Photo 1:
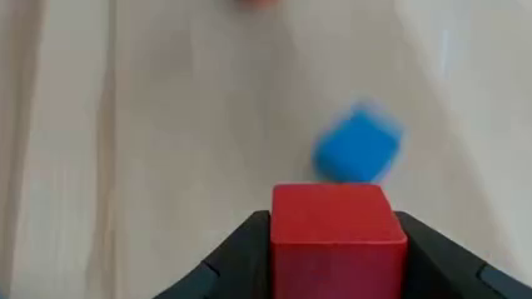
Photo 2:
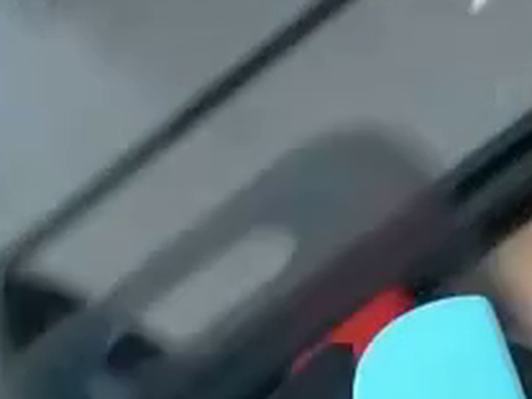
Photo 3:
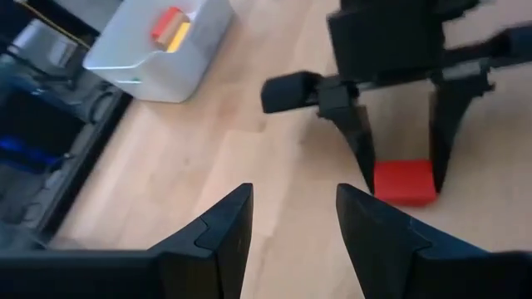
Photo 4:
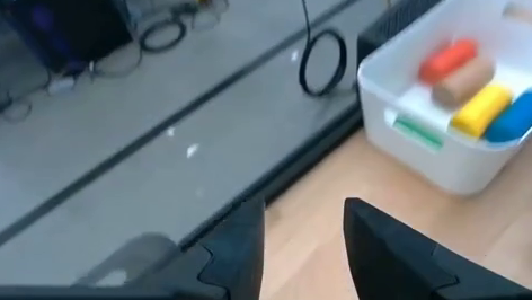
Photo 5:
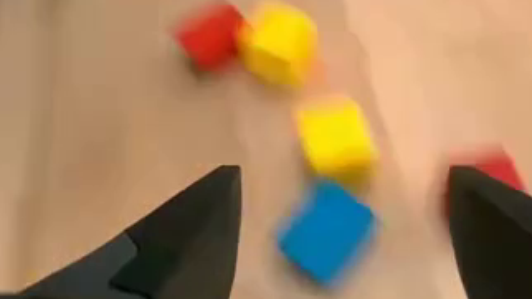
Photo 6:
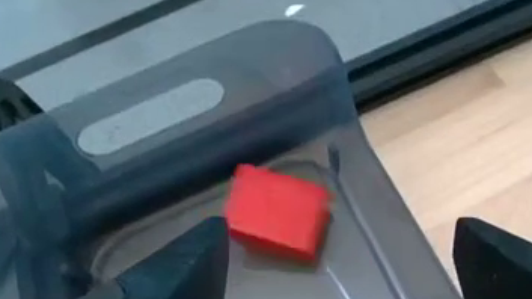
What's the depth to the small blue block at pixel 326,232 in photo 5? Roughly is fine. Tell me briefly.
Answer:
0.24 m.
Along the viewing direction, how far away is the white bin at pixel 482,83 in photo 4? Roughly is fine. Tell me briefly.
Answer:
0.36 m, roughly.
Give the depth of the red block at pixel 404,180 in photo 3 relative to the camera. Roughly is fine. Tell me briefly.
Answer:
Depth: 0.19 m.
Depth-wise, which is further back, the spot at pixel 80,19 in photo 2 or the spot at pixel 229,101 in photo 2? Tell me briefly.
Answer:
The spot at pixel 80,19 in photo 2 lies farther out.
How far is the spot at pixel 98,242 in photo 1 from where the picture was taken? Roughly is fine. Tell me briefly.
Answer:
Around 0.20 m.
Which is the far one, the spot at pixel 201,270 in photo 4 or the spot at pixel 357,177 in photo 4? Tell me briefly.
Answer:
I'd go with the spot at pixel 357,177 in photo 4.
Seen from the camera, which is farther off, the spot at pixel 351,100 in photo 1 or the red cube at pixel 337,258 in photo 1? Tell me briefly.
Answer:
The spot at pixel 351,100 in photo 1 lies farther out.
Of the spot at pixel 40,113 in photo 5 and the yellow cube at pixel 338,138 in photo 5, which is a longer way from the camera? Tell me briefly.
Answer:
The spot at pixel 40,113 in photo 5 is more distant.
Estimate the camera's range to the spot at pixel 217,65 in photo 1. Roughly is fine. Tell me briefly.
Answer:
0.25 m.
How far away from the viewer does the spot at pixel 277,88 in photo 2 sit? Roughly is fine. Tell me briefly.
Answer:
I'd estimate 1.58 m.
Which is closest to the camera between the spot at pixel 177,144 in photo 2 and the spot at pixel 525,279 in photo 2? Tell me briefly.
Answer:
Pretty sure it's the spot at pixel 525,279 in photo 2.
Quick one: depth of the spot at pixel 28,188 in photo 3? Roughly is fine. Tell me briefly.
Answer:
That's 2.08 m.
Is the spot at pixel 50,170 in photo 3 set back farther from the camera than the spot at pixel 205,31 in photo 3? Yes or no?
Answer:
Yes
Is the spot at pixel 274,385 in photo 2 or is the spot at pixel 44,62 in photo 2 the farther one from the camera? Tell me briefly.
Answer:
The spot at pixel 44,62 in photo 2, it's more distant.
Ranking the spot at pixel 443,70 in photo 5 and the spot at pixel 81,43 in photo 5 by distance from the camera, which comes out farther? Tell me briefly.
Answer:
The farther one is the spot at pixel 81,43 in photo 5.
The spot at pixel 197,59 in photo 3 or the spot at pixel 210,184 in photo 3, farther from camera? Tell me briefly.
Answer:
I think the spot at pixel 197,59 in photo 3.
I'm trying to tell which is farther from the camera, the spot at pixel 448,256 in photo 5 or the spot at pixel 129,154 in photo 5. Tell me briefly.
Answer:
The spot at pixel 129,154 in photo 5, it's more distant.
